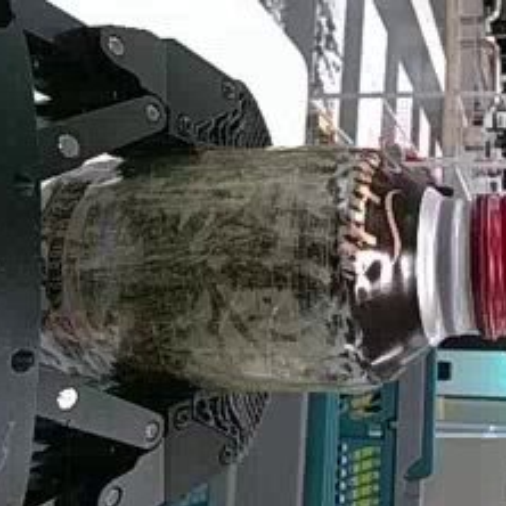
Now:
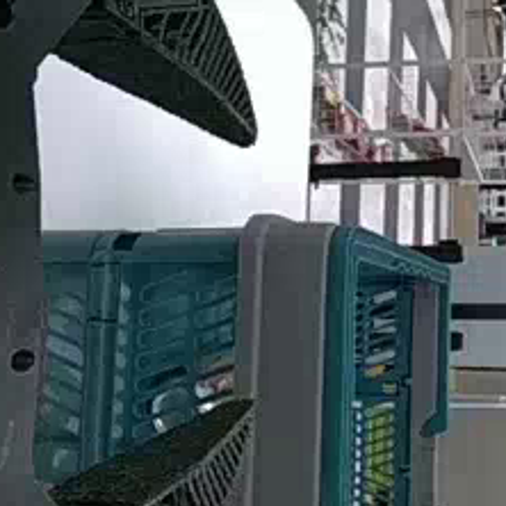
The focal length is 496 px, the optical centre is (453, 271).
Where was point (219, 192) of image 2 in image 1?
hidden
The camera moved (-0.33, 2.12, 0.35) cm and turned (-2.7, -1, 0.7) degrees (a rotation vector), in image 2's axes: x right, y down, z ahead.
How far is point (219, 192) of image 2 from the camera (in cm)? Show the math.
Same point in image 1: hidden, so can't triangulate
Depth ≈ 55.2 cm
